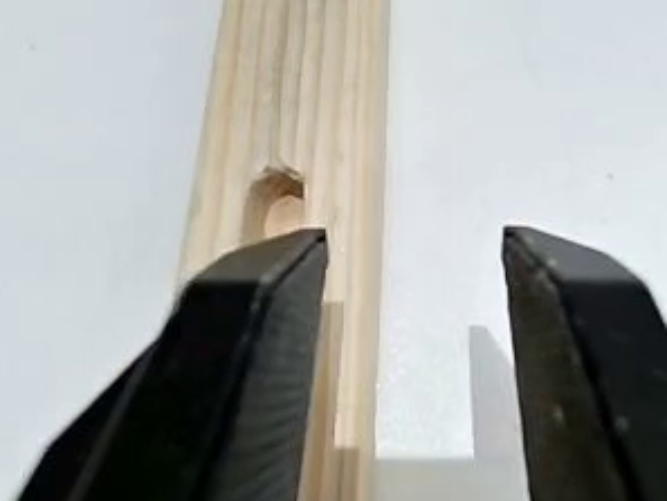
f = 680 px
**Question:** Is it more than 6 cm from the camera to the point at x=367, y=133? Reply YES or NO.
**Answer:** YES

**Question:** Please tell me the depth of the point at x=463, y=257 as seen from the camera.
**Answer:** Roughly 14.1 cm from the viewpoint.

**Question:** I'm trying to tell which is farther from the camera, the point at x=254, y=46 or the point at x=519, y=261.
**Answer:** The point at x=254, y=46 lies farther out.

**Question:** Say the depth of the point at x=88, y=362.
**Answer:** 14.8 cm, roughly.

